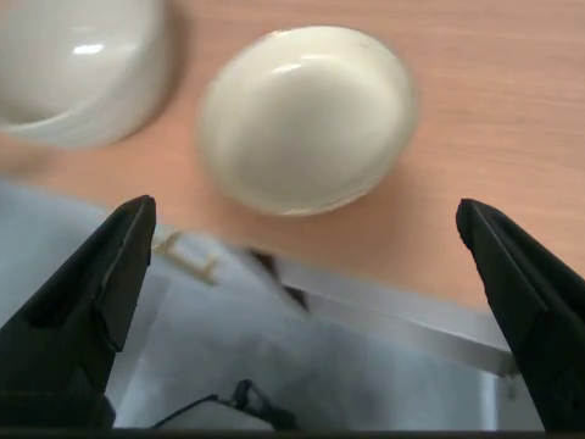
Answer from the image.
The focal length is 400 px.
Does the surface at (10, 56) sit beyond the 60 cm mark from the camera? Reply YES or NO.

NO.

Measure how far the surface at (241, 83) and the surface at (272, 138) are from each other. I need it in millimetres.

47 mm.

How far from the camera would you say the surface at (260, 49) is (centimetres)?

28 cm.

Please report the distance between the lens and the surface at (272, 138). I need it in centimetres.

28 cm.

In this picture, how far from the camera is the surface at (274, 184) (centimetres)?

26 cm.

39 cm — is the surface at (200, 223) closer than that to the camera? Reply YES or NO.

YES.

